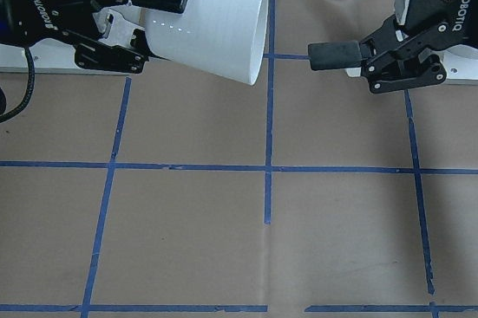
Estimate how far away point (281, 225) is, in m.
0.916
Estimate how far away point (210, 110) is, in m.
1.026
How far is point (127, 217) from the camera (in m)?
0.913
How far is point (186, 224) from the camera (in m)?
0.912
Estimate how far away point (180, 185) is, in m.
0.945
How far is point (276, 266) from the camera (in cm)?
88.1
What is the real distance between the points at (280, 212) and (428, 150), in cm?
27.0
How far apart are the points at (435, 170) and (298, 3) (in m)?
0.437
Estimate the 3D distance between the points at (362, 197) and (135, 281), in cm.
36.3
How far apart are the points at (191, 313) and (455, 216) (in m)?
0.427
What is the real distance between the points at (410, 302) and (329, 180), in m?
0.234
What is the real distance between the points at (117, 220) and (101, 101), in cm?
23.9
